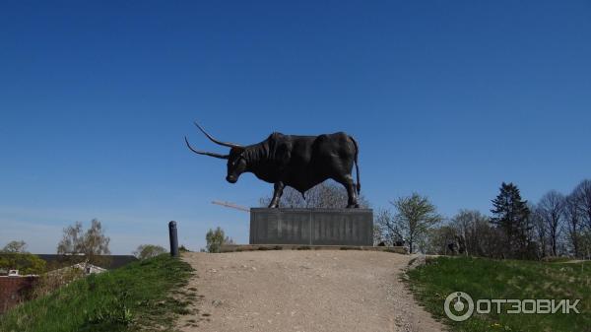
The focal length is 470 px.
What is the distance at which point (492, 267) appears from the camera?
1436cm

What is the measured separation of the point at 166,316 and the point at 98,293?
2.22 meters

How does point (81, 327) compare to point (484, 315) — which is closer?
point (81, 327)

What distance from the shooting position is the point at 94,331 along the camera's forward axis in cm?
722

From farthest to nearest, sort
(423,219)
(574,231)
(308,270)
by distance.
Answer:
(574,231) → (423,219) → (308,270)

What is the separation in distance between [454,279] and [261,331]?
7152 mm

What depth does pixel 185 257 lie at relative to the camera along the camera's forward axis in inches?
538

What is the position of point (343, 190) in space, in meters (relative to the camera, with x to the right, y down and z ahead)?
(4.18, 2.15, 40.91)

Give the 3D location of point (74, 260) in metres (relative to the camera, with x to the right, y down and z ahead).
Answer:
(-20.76, 8.88, 43.94)

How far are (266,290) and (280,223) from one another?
7.62 metres

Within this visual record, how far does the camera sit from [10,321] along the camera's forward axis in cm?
852

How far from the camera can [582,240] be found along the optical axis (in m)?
51.2

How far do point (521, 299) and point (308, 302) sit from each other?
5.74 meters

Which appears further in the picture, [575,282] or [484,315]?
[575,282]

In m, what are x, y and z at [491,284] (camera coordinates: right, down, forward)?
(5.30, 3.20, 12.68)

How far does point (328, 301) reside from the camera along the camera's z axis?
984 cm

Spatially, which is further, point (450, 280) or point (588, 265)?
point (588, 265)

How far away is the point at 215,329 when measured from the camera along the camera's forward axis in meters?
7.79

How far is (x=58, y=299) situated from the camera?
9.28 m

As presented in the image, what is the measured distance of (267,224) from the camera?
1803cm

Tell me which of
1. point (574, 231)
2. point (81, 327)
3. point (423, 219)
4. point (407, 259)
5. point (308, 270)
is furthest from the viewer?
point (574, 231)

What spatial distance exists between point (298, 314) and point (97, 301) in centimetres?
380

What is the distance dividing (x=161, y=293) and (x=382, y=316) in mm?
4506
